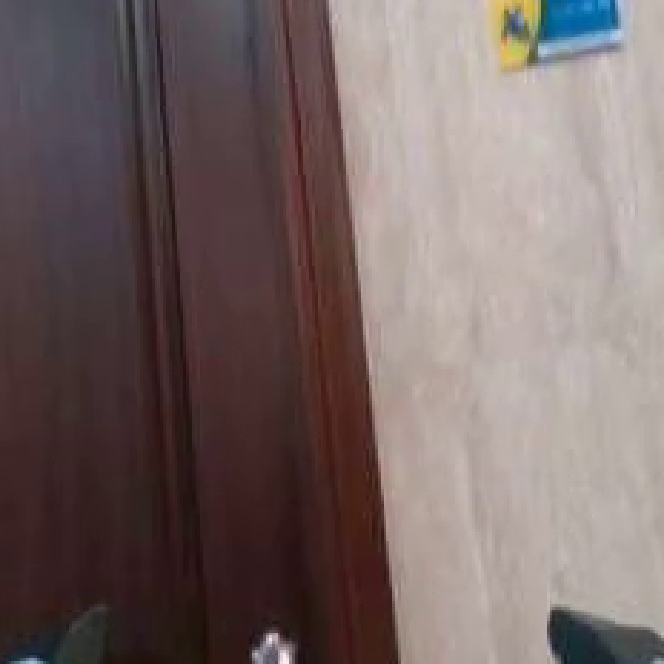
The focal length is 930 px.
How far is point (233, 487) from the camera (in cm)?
95.9
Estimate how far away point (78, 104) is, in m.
1.035
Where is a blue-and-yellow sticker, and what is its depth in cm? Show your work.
Pixel: (553, 18)
Opposite edges: (492, 32), (620, 3)
Apparent size = √((620 − 492)² + (32 − 3)²) = 131 px
Real size ≈ 12.6 cm
Distance from the camera = focal length × real size ÷ apparent size = 930 × 12.6 ÷ 131 = 89.5 cm
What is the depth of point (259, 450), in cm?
96.2
